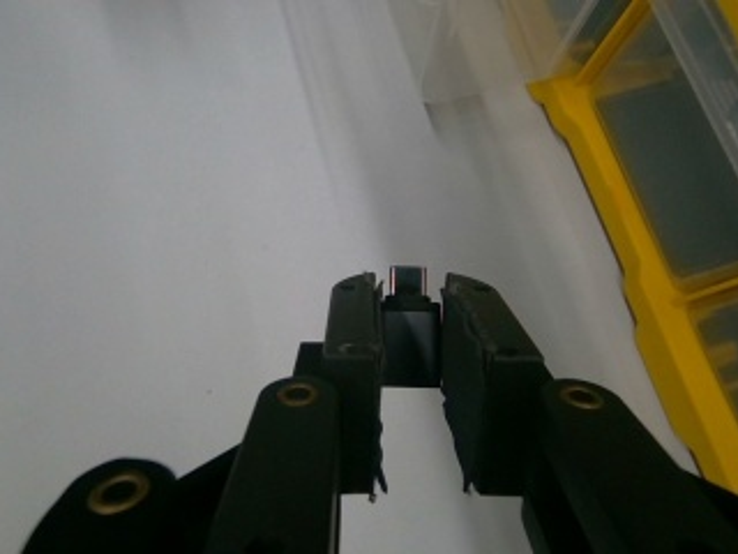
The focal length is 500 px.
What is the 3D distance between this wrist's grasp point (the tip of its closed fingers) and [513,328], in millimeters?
36

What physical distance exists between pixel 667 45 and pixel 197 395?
0.252 metres

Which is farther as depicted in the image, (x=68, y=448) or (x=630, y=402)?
(x=630, y=402)

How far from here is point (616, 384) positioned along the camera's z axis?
0.813 feet

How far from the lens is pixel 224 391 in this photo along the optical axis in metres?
0.230

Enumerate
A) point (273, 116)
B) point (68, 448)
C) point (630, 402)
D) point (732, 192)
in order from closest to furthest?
point (732, 192) → point (68, 448) → point (630, 402) → point (273, 116)

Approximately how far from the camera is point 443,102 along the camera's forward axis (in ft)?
0.928

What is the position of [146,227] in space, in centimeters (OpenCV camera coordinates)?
(-11.1, -2.5, 24.8)

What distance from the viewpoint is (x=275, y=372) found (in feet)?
0.769

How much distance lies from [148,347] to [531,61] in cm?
22.5

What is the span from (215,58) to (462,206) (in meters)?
0.160

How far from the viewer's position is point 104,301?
23.6 cm

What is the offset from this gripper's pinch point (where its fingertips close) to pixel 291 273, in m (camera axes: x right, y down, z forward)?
(-0.045, -0.008, 0.135)

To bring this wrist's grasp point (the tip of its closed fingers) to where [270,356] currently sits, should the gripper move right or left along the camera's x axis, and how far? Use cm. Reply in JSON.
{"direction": "left", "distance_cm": 5.3}

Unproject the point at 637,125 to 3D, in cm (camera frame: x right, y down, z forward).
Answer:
(12.7, -7.2, 23.8)

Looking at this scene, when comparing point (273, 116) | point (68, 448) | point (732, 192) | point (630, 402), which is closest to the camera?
point (732, 192)

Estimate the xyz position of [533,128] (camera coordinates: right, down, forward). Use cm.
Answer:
(9.3, -8.4, 28.3)

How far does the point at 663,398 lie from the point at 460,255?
0.390 feet

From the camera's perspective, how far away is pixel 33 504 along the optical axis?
0.692 ft

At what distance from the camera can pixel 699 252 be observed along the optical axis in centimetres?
22.0

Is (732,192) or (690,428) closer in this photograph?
(732,192)

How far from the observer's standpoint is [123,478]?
5.8 cm

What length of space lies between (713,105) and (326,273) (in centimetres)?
17.1

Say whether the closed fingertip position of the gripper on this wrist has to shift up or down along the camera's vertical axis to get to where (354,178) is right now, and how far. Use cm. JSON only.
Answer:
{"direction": "up", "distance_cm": 5.8}

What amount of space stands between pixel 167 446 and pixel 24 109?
191 mm

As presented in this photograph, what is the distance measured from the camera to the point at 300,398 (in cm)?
7.0

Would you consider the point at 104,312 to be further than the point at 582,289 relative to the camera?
No
